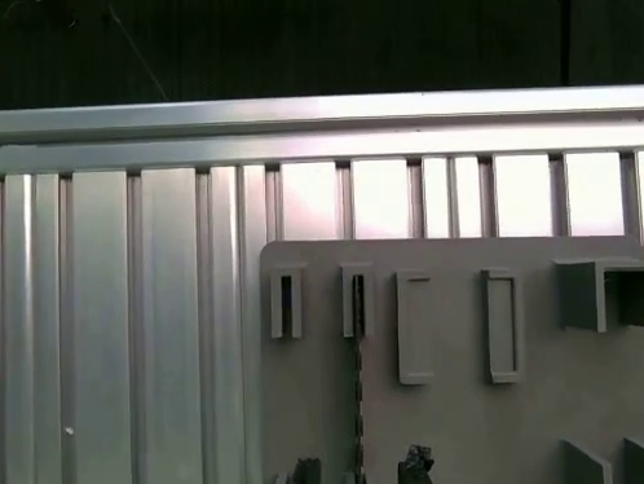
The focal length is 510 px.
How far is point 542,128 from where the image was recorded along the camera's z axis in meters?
0.288

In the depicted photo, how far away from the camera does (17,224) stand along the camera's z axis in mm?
285

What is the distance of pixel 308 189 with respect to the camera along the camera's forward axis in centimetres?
28.6

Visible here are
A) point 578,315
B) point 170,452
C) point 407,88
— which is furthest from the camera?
point 407,88

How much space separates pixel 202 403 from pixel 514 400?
0.169m

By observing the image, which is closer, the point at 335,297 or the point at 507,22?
the point at 335,297

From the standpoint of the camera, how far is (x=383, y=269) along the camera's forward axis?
27.6cm

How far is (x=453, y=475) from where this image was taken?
0.890 ft

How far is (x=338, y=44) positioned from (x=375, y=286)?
89.5cm

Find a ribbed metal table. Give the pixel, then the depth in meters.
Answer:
(73, 325), 0.282 meters

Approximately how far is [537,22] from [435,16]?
210mm

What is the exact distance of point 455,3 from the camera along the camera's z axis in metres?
1.070

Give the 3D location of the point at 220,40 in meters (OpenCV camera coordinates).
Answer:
(-0.210, -0.416, 1.065)

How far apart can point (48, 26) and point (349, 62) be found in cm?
64.0

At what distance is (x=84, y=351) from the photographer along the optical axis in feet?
0.922

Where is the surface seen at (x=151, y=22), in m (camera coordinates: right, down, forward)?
(-0.356, -0.459, 1.072)

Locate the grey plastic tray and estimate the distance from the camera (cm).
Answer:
(512, 447), 27.2 cm

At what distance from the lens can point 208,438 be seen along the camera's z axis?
0.915 feet
